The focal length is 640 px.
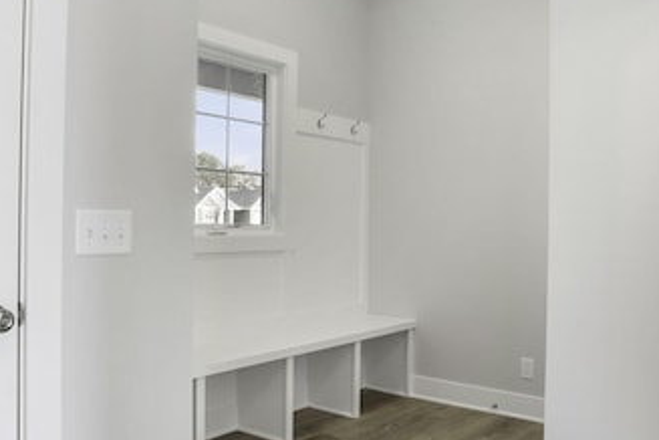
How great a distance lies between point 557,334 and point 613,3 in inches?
45.4

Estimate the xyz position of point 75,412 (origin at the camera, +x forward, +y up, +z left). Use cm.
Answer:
(166, -49, 64)

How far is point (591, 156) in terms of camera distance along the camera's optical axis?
2178 mm

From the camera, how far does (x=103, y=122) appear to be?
1.72m

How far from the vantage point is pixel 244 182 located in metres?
3.77

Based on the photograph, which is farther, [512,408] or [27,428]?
[512,408]

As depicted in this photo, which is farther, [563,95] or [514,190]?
[514,190]

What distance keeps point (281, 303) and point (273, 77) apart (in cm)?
136

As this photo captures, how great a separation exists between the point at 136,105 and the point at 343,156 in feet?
8.40

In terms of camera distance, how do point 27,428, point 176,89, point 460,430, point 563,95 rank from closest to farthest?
point 27,428 → point 176,89 → point 563,95 → point 460,430

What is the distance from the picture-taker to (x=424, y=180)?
13.8 feet

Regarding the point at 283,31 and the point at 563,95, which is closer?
the point at 563,95

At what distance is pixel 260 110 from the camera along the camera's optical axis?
384 centimetres

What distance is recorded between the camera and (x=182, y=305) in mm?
1927

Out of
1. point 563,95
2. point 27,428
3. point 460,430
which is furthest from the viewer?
point 460,430

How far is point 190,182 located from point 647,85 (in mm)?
1509

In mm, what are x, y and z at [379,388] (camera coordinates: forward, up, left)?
(4348, -1137, -346)

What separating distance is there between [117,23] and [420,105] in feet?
9.05

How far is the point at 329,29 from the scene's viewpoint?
163 inches

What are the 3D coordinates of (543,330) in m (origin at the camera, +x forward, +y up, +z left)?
(3.67, -0.63, -1.24)

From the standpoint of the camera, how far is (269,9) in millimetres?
3740

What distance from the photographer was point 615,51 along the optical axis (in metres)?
2.12

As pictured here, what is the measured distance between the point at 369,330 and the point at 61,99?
8.47 ft
